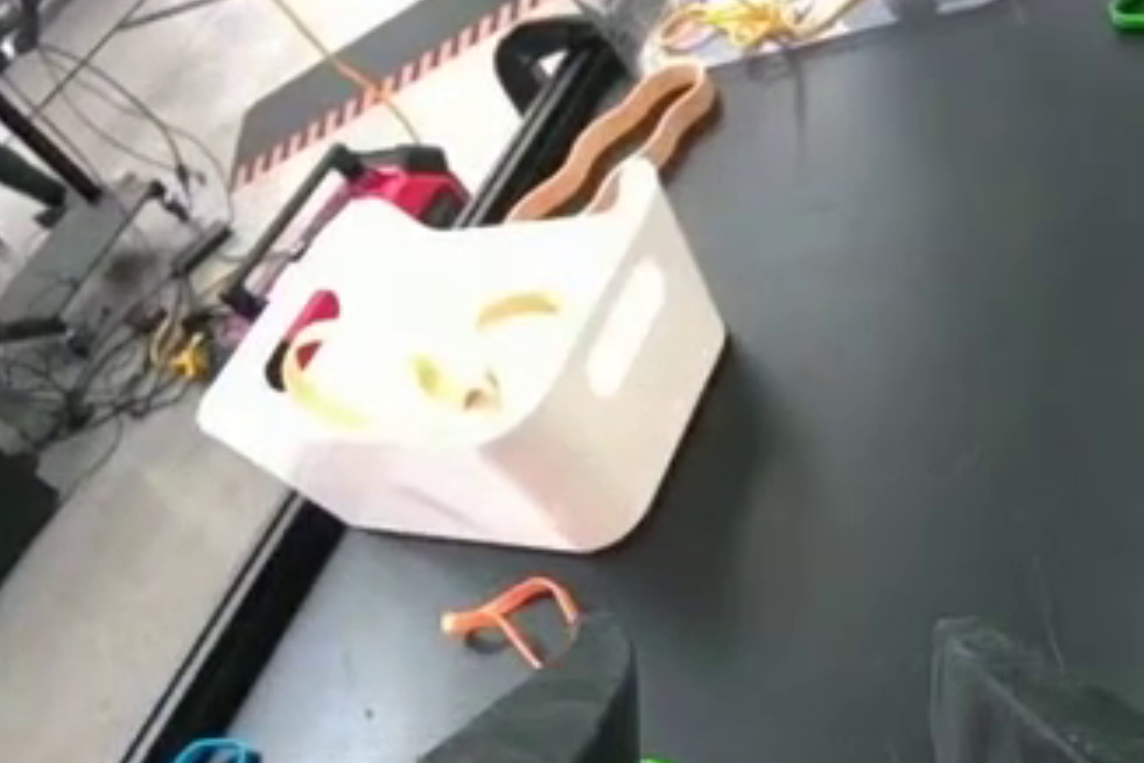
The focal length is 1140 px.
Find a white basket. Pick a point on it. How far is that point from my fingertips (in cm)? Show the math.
Where the fingertips would meet: pixel (790, 667), depth ~ 11.0 cm
White basket: pixel (530, 474), depth ~ 39.3 cm
Ahead = object depth - fingertip depth = 39.3 - 11.0 = 28.3 cm
Right of the fingertips ~ -6.4 cm
Down from the fingertips ~ -1.7 cm
Straight-line distance = sqrt(ahead**2 + right**2 + down**2) = sqrt(28.3**2 + (-6.4)**2 + (-1.7)**2) = 29.1 cm
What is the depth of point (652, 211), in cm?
42.0
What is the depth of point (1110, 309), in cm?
39.1
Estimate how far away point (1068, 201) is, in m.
0.432
